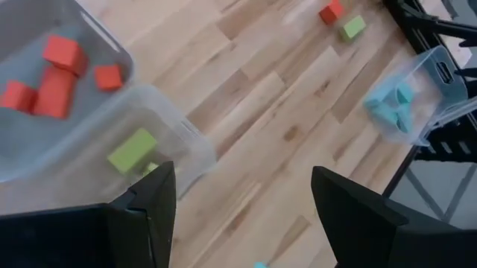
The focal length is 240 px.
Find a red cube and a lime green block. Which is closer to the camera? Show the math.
Red cube: pixel (19, 97), depth: about 26.5 cm
Lime green block: pixel (130, 153), depth: about 33.2 cm
Compare the depths: 26.5 < 33.2
Closer: red cube
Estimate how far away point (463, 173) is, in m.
2.031
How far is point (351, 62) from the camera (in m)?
0.519
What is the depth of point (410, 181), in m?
1.793
